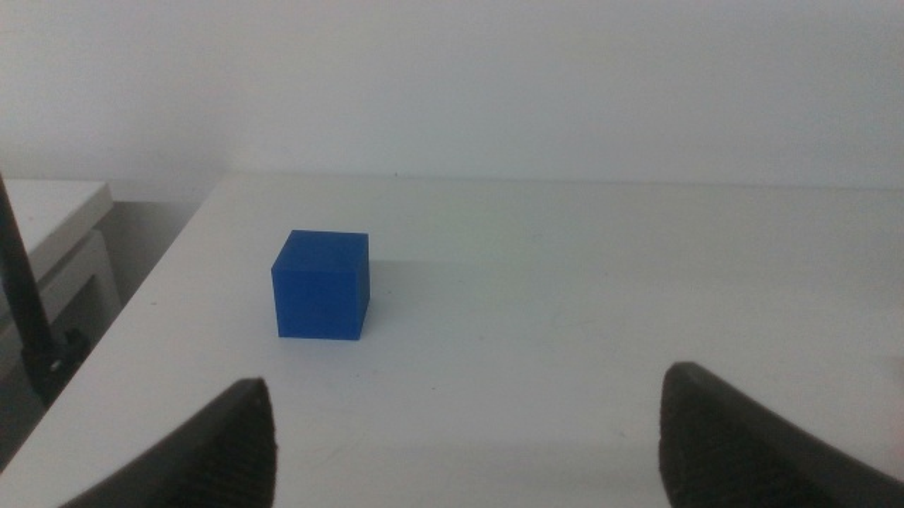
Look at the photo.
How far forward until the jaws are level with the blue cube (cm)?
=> 25.5 centimeters.
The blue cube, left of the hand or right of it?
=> Left.
